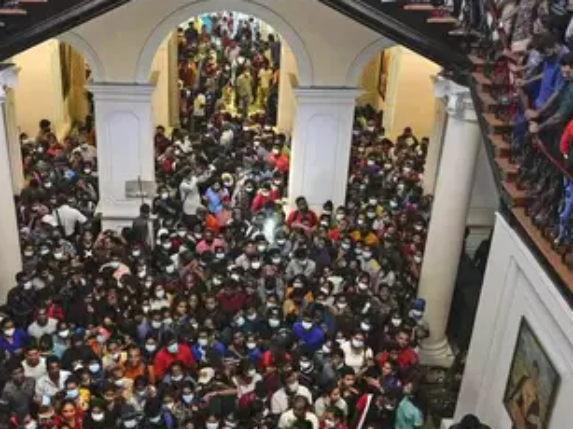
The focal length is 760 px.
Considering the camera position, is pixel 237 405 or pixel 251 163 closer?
pixel 237 405

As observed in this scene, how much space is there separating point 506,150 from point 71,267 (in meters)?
5.72

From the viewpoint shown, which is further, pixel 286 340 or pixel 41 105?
pixel 41 105

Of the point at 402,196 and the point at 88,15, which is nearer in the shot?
the point at 88,15

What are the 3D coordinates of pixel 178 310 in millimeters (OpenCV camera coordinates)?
(-1264, 1113, 8794)

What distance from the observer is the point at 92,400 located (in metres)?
7.40

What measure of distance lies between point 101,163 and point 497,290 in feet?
23.9

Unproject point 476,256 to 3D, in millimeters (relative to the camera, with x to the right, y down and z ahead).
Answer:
(2785, 605, 11623)

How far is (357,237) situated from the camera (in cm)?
1140

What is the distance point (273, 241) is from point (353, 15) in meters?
3.72

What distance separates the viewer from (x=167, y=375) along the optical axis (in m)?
7.69

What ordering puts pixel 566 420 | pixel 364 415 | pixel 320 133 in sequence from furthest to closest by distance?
1. pixel 320 133
2. pixel 364 415
3. pixel 566 420

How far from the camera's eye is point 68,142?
48.7 feet

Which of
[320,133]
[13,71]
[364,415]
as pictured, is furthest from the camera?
[320,133]

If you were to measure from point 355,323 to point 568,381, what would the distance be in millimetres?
2932

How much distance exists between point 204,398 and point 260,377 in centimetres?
83

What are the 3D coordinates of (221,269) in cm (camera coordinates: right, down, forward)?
(-84, 70, 966)

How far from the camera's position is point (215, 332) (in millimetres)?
8605

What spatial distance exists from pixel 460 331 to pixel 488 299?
116 inches

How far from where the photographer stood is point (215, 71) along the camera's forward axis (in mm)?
16478

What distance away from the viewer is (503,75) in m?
8.53

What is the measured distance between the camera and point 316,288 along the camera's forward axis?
9877 mm

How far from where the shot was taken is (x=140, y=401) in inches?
303
